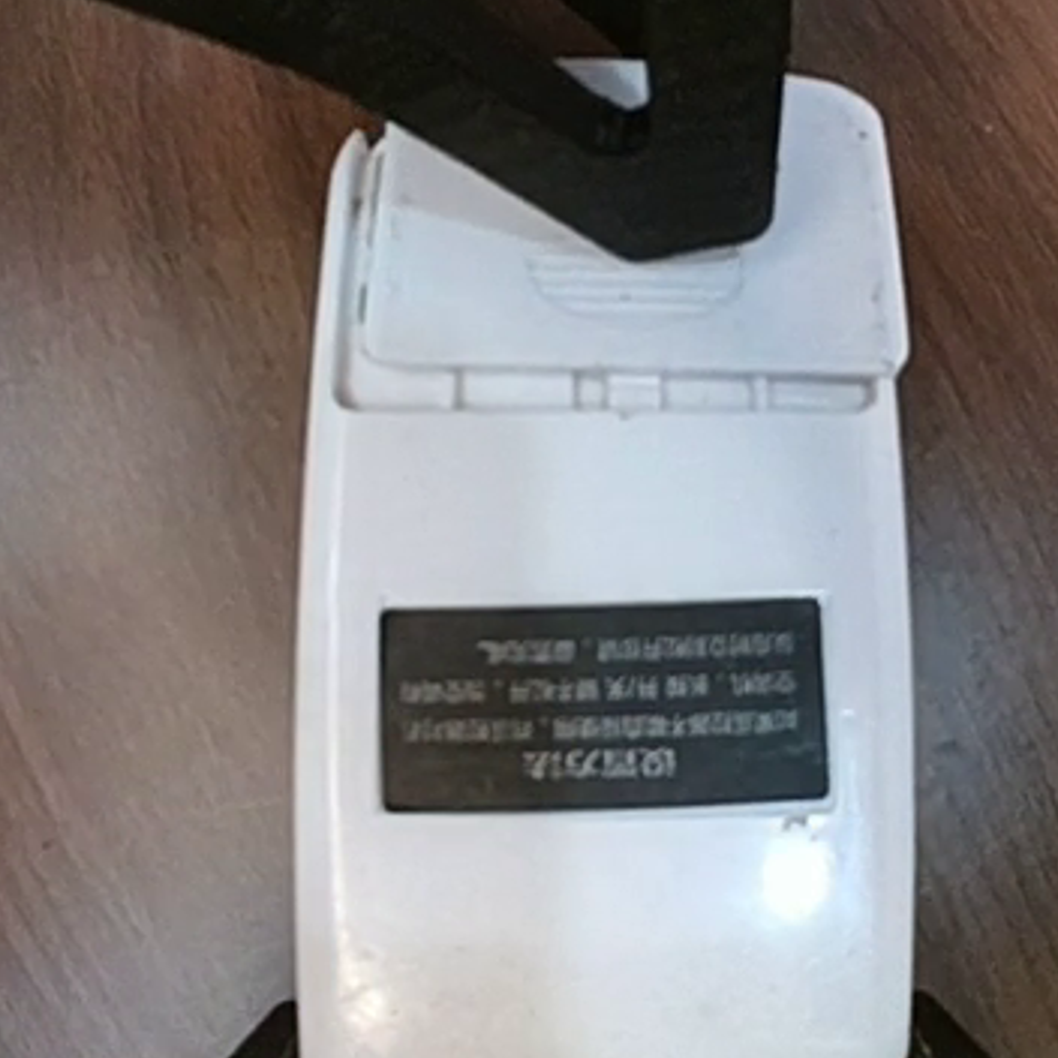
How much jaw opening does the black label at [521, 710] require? 16 millimeters
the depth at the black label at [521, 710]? 82 millimeters
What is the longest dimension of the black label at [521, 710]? 36 millimeters
